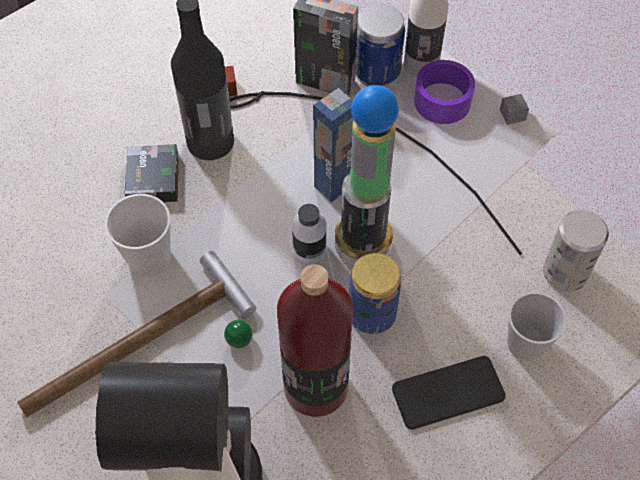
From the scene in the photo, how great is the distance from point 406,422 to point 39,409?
0.49 m

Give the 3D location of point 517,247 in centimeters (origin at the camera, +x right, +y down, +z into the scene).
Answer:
(29.1, 1.1, 140.1)

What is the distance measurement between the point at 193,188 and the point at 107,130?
18.3cm

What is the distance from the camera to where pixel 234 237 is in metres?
1.42

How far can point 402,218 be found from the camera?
143.3 cm

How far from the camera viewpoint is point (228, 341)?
130.1 centimetres

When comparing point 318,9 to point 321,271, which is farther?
point 318,9

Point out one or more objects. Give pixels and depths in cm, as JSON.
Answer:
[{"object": "ball", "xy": [375, 109], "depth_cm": 110.7}, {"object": "box", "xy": [153, 171], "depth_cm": 144.5}]

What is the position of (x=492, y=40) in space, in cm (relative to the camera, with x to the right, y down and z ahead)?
(46.6, -53.9, 257.0)

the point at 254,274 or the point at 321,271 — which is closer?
the point at 321,271

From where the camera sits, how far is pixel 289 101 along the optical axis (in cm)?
155.0

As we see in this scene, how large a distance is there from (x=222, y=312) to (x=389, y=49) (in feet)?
1.61

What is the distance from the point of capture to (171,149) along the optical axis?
4.809 feet

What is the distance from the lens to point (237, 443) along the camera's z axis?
3.523ft

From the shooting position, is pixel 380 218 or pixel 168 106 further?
pixel 168 106

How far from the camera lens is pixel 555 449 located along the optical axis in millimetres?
1250

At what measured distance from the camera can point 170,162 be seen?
1453 mm

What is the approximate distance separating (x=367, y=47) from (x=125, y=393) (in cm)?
83.9
